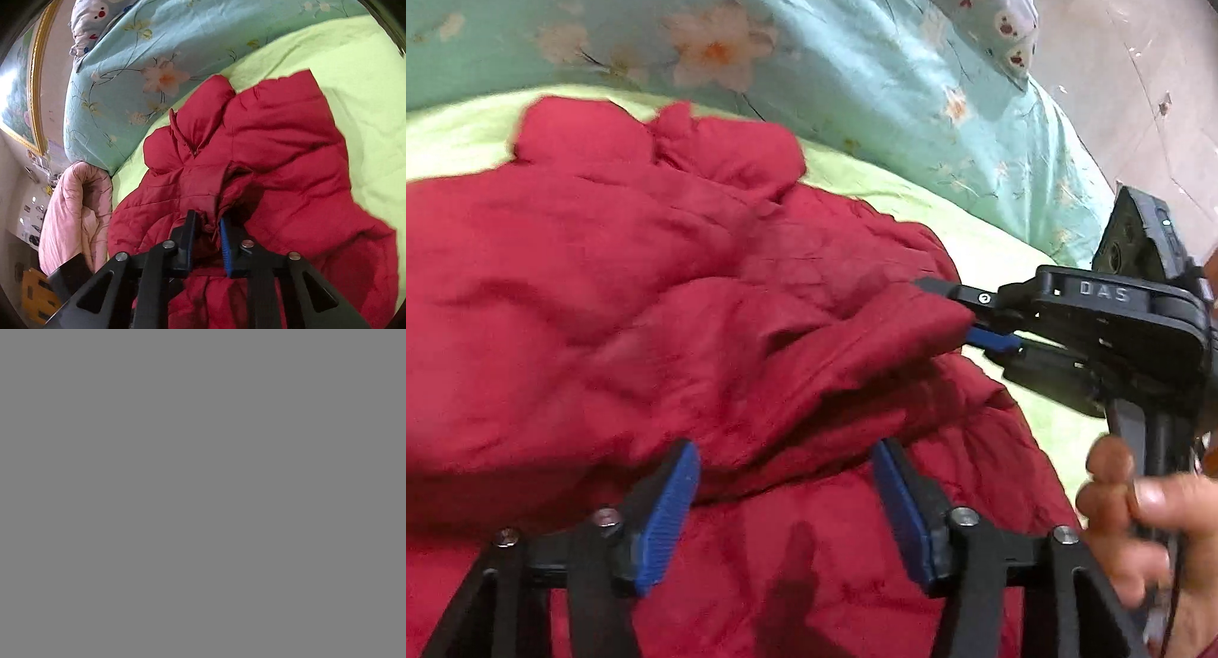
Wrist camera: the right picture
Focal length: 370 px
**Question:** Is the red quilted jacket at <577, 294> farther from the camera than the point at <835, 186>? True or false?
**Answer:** False

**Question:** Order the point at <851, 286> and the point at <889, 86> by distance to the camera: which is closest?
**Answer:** The point at <851, 286>

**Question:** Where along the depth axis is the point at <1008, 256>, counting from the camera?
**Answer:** 58.4 centimetres

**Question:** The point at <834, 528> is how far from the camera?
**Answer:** 15.5 centimetres

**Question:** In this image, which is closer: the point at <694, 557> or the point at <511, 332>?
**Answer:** The point at <511, 332>

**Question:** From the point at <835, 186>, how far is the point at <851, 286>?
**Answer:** 25.0 centimetres

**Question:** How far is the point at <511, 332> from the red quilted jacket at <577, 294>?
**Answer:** 2.7 centimetres

